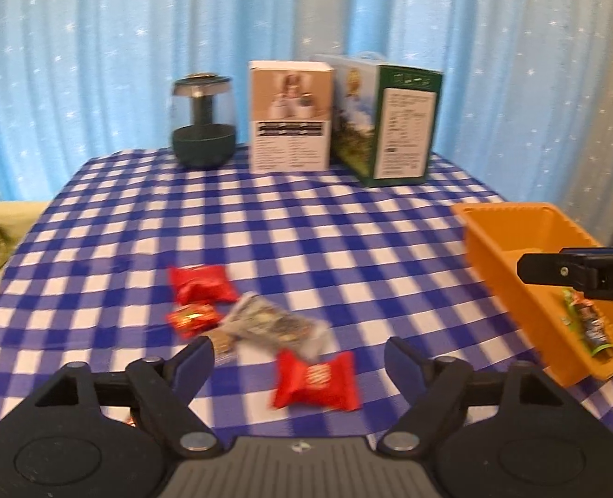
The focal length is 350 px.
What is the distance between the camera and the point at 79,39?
0.660m

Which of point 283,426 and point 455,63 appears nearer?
point 283,426

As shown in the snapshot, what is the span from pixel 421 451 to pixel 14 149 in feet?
4.429

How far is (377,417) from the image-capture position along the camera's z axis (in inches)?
9.39

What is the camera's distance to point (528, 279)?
19.1 cm

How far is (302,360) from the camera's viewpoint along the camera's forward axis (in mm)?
245

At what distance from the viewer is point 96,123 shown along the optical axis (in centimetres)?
82.7

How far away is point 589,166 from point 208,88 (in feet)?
3.980

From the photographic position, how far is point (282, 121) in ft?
1.797

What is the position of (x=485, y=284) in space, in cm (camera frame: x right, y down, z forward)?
(21.6, 4.1, 37.7)

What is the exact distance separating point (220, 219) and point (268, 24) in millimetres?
609

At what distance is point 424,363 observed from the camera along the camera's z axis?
100 mm

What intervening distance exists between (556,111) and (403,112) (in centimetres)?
68.5

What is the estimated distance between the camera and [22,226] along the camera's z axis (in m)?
0.838

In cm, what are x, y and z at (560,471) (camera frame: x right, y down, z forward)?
(4.7, 4.0, 4.0)

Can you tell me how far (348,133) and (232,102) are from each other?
0.714ft

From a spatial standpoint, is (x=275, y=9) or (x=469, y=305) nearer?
(x=469, y=305)

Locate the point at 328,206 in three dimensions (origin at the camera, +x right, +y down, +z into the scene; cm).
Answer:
(3.2, -6.1, 49.7)

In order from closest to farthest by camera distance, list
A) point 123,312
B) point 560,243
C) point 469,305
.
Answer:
point 123,312 → point 469,305 → point 560,243

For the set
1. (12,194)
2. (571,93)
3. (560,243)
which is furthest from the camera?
(12,194)

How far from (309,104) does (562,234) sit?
17.71 inches

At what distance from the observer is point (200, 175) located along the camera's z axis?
22.67 inches

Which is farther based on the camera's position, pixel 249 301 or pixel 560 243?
pixel 560 243
